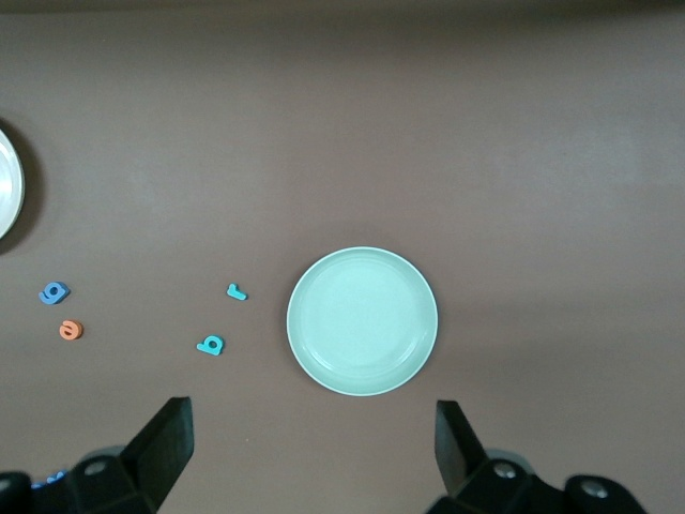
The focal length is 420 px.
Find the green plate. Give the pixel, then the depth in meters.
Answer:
(362, 321), 0.565 meters

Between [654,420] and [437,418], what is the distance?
2.042 feet

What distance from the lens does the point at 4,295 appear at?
21.92 inches

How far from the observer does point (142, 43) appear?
539mm

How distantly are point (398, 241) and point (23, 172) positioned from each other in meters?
0.503

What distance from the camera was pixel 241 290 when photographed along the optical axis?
1.846ft

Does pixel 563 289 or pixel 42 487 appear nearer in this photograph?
pixel 42 487

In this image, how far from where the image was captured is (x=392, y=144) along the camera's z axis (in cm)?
55.4

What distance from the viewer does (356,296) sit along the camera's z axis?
0.562 meters

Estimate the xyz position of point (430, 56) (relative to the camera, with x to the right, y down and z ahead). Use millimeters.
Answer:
(114, -269, 547)

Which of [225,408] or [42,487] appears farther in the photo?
[225,408]

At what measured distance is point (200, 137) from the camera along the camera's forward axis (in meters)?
0.549

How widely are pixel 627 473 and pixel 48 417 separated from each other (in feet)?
2.692

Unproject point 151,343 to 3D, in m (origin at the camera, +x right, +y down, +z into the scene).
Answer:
(-0.266, 0.116, 0.565)

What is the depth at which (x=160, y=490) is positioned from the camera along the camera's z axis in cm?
12.2

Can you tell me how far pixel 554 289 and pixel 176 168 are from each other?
54.2 cm

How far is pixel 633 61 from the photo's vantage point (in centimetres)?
55.3

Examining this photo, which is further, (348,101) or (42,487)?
(348,101)
